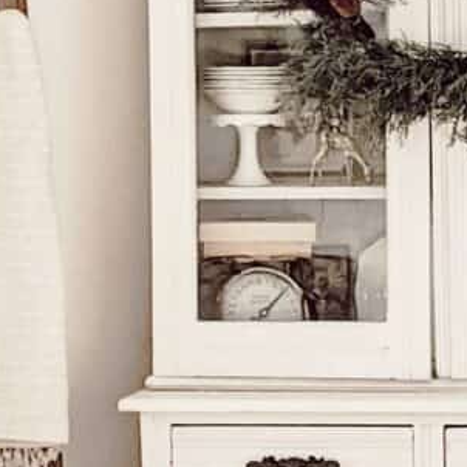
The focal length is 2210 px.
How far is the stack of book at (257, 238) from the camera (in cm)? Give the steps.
Opposite edges: (199, 240), (316, 240)
Actual size ≈ 21.9 cm
Size in pixels = 316 - 199 = 117 px
Distance from the camera = focal length · actual size / size in pixels = 2210 · 21.9 / 117 = 413.7 cm
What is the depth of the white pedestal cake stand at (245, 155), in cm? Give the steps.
Opposite edges: (247, 112), (247, 187)
Actual size ≈ 14.0 cm
Size in pixels = 187 - 112 = 75 px
Distance from the camera = focal length · actual size / size in pixels = 2210 · 14.0 / 75 = 412.5 cm
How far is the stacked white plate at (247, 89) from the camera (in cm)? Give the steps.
Opposite edges: (200, 87), (284, 89)
Actual size ≈ 15.8 cm
Size in pixels = √((284 - 200)² + (89 - 87)²) = 84 px
Distance from the camera = focal length · actual size / size in pixels = 2210 · 15.8 / 84 = 415.7 cm
